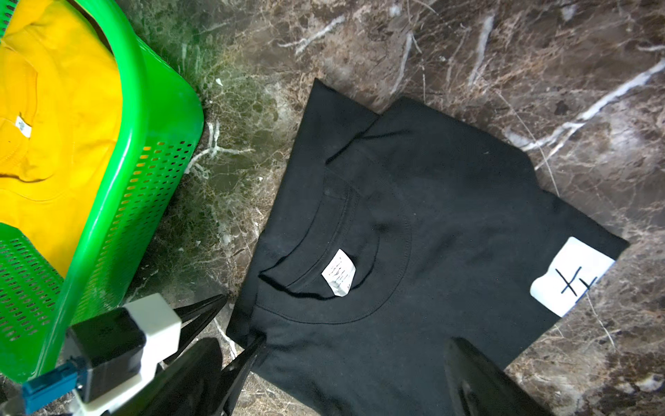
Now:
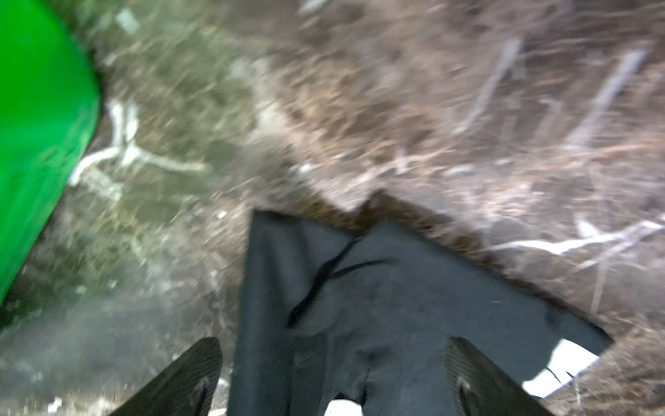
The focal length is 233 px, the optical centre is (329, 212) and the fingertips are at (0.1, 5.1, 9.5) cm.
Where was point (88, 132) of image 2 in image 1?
[197, 139]
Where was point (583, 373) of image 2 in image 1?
[594, 297]
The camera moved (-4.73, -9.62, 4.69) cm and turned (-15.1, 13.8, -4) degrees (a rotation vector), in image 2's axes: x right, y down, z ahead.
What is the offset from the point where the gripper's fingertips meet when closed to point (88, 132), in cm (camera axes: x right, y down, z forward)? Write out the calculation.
Same point in image 1: (197, 139)
Lens distortion: small
Without the rotation = (197, 139) rotated by (15.1, -13.8, 4) degrees = (88, 22)
Disparity in y = 22 - 132 = -110 px
Pixels from centre = 22 - 212 = -190 px
Depth = (focal length · move down - pixels from centre · move ahead) / disparity = (233 · (-9.62) - (-190) · 4.69) / (-110) = (-2241.46 - (-891.1)) / (-110) = -1350.36 / (-110) = 12.3 cm
Right of the camera ≈ -12.7 cm
Down from the camera ≈ -4.0 cm
Offset = (right, down, depth) - fingertips = (-12.7, -4.0, 12.3) - (0.1, 5.1, 9.5) = (-12.8, -9.1, 2.8) cm
Would the fingertips close on that exact spot? no
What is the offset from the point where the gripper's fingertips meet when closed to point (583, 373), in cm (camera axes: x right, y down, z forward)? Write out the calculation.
Same point in image 1: (594, 297)
Lens distortion: small
Without the rotation = (594, 297) rotated by (15.1, -13.8, 4) degrees = (479, 235)
Disparity in y = 235 - 373 = -138 px
Pixels from centre = 235 - 212 = 23 px
Depth = (focal length · move down - pixels from centre · move ahead) / disparity = (233 · (-9.62) - 23 · 4.69) / (-138) = (-2241.46 - 107.87) / (-138) = -2349.33 / (-138) = 17.0 cm
Right of the camera ≈ 18.6 cm
Down from the camera ≈ 11.0 cm
Offset = (right, down, depth) - fingertips = (18.6, 11.0, 17.0) - (0.1, 5.1, 9.5) = (18.5, 5.9, 7.5) cm
Would the fingertips close on that exact spot? no
